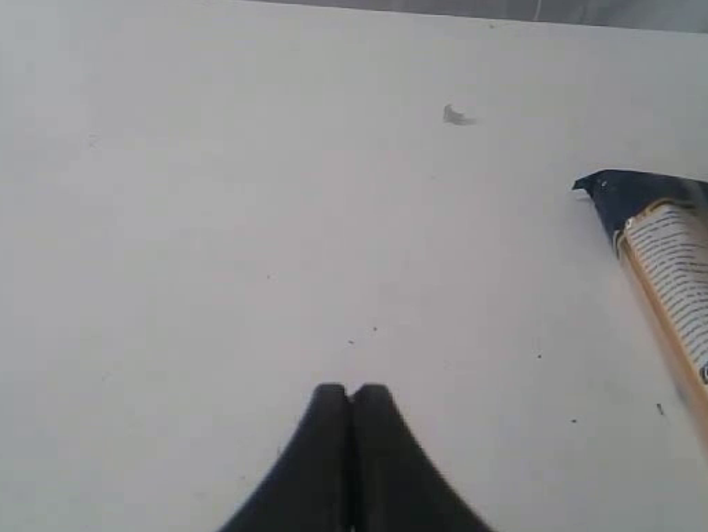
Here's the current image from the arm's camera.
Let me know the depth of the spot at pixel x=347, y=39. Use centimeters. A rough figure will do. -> 63cm from the camera.
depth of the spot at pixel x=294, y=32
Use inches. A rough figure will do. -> Roughly 25in.
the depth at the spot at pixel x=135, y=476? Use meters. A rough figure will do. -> The depth is 0.27m.
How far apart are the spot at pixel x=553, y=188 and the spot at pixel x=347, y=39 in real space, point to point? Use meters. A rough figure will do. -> About 0.28m apart.
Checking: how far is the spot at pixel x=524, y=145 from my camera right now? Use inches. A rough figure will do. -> The camera is 19in from the spot at pixel x=524, y=145.
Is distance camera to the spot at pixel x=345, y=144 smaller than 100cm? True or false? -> True
